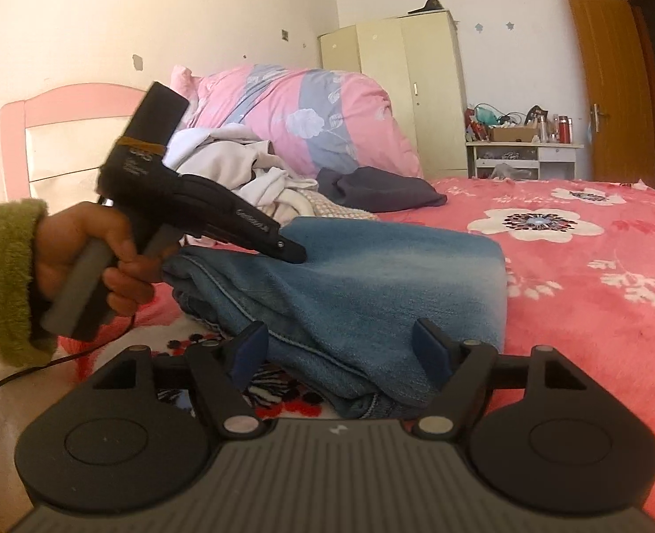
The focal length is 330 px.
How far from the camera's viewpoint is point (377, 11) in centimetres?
226.9

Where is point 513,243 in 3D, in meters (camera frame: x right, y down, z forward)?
(0.245, -0.029, 0.389)

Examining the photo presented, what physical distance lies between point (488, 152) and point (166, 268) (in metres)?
2.29

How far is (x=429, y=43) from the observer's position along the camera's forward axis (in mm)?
1856

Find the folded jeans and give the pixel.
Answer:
(377, 284)

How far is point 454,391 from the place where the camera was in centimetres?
6.9

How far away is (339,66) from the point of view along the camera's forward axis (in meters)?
2.22

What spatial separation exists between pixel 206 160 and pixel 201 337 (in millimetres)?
447

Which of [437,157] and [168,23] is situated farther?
[437,157]

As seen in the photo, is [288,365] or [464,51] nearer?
[288,365]

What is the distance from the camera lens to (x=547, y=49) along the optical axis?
173.0 cm

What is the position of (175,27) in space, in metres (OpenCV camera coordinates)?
(-0.765, -1.165, 1.193)

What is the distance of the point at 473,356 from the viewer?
0.09m

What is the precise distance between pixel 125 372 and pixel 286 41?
245.4cm

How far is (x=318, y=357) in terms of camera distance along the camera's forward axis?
0.523 ft

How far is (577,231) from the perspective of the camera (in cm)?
40.9

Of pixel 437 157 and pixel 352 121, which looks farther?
pixel 437 157

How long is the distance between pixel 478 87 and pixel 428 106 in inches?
21.49
